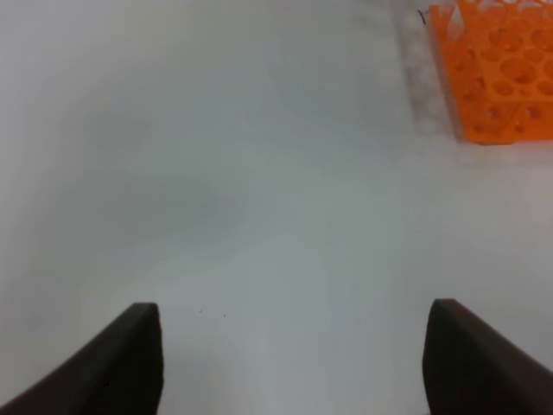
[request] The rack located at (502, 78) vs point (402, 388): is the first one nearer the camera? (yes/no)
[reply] no
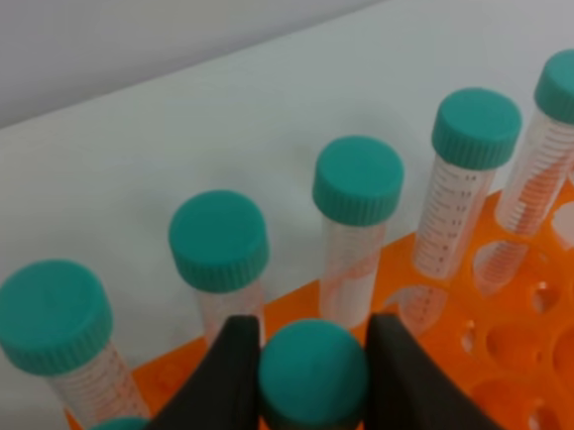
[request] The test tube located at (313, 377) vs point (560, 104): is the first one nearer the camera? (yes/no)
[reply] yes
